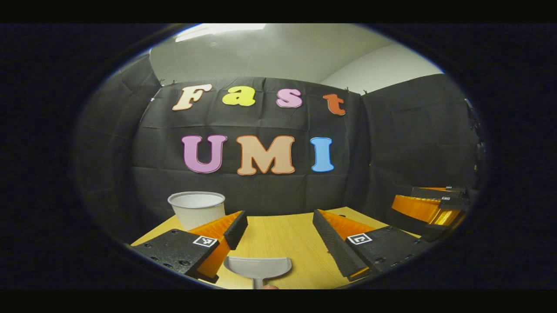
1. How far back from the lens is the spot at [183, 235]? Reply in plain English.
Depth: 6.4 centimetres.
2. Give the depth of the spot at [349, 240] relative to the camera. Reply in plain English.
I'd say 6.4 centimetres.
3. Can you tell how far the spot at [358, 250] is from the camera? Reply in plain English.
Around 5.2 centimetres.
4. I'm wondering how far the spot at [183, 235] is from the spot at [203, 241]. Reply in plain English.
Looks like 1.6 centimetres.
